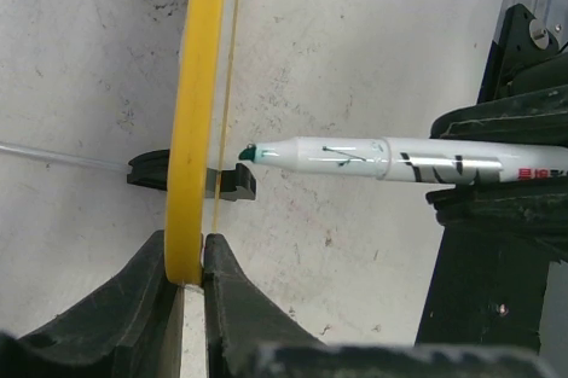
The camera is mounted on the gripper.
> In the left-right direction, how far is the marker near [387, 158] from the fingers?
It comes to 4.3 centimetres to the right.
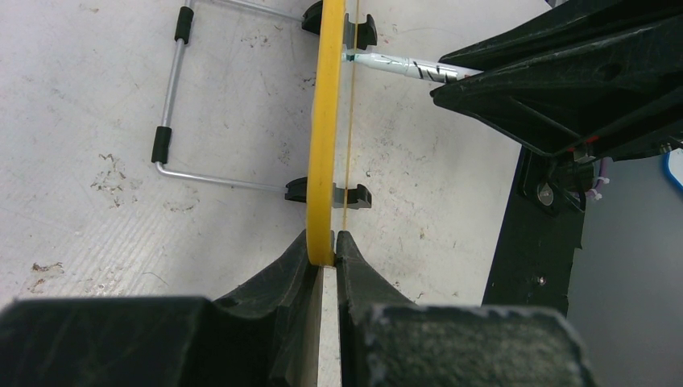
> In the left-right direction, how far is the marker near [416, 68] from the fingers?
It comes to 4.5 centimetres to the right.
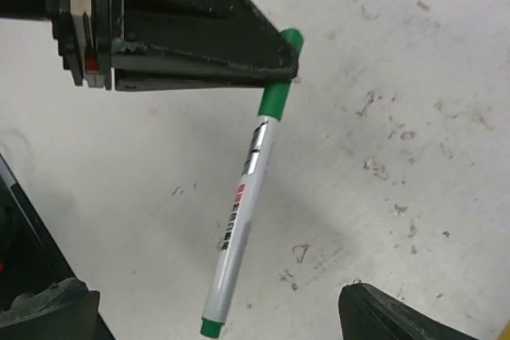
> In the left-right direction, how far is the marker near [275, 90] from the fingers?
It comes to 2.5 centimetres to the right.
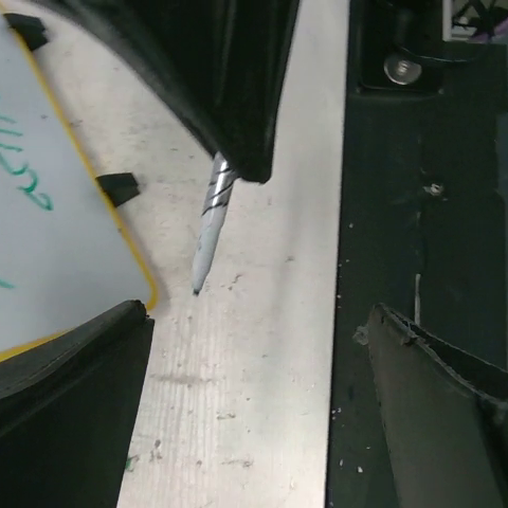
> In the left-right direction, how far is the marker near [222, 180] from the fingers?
It comes to 1.6 centimetres to the left.
